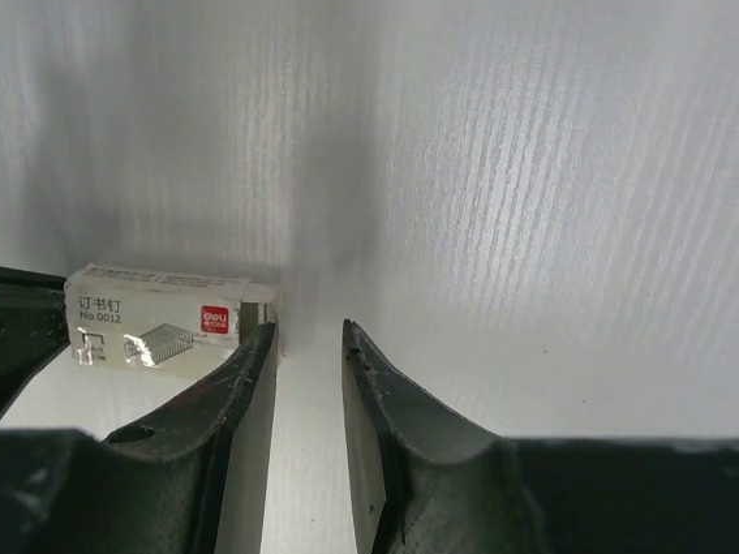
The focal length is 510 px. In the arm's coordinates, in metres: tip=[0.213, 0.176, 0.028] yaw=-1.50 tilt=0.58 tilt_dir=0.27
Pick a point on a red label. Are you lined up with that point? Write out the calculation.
Red label: pixel (213, 316)
Where the gripper would land: (316, 311)
Gap right in the image: about -0.029 m
Gap up in the image: about 0.004 m
Image right, in the arm's axes = (cos(yaw), sin(yaw)) = (cos(-1.50), sin(-1.50)) = (0.071, -0.997)
Image up, in the arm's axes = (-sin(yaw), cos(yaw)) = (0.997, 0.071)
Move = gap right * image right + gap up * image up = -0.029 * (0.071, -0.997) + 0.004 * (0.997, 0.071) = (0.002, 0.029) m
Target = tip + move = (0.213, 0.176) + (0.002, 0.029) = (0.215, 0.205) m
Distance to move = sqrt(0.002^2 + 0.029^2) = 0.029 m
Lined up (within 0.02 m)? 0.029 >= 0.02, so no
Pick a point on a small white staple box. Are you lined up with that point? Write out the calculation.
Small white staple box: pixel (170, 322)
Where the gripper would land: (316, 311)
Gap right in the image: about -0.043 m
Gap up in the image: about 0.001 m
Image right, in the arm's axes = (cos(yaw), sin(yaw)) = (cos(-1.50), sin(-1.50)) = (0.071, -0.997)
Image up, in the arm's axes = (-sin(yaw), cos(yaw)) = (0.997, 0.071)
Move = gap right * image right + gap up * image up = -0.043 * (0.071, -0.997) + 0.001 * (0.997, 0.071) = (-0.002, 0.043) m
Target = tip + move = (0.213, 0.176) + (-0.002, 0.043) = (0.211, 0.219) m
Distance to move = sqrt((-0.002)^2 + 0.043^2) = 0.043 m
Lined up (within 0.02 m)? 0.043 >= 0.02, so no
